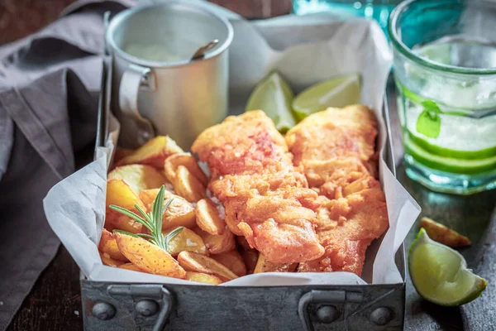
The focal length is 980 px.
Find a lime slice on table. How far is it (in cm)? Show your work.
Location: (441, 273)
Opposite edges: (411, 247), (472, 299)
Apparent size = √((472 − 411)² + (299 − 247)²) = 80 px
Real size ≈ 5.5 cm
Depth = focal length × real size ÷ apparent size = 980 × 5.5 ÷ 80 = 67.4 cm
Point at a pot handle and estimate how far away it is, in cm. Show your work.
Location: (131, 98)
Opposite edges: (132, 64), (141, 144)
Apparent size = √((141 − 132)² + (144 − 64)²) = 81 px
Real size ≈ 6.0 cm
Depth = focal length × real size ÷ apparent size = 980 × 6.0 ÷ 81 = 72.6 cm
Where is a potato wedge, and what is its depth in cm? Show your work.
Location: (149, 256)
Opposite edges: (114, 234), (185, 275)
Apparent size = √((185 − 114)² + (275 − 234)²) = 82 px
Real size ≈ 5.1 cm
Depth = focal length × real size ÷ apparent size = 980 × 5.1 ÷ 82 = 61.0 cm
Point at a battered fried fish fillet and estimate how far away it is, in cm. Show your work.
Location: (341, 184)
Opposite edges: (334, 108), (350, 271)
Apparent size = √((350 − 334)² + (271 − 108)²) = 164 px
Real size ≈ 11.4 cm
Depth = focal length × real size ÷ apparent size = 980 × 11.4 ÷ 164 = 68.1 cm
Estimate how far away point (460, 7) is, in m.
0.84
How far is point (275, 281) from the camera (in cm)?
59.6
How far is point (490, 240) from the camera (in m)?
0.72
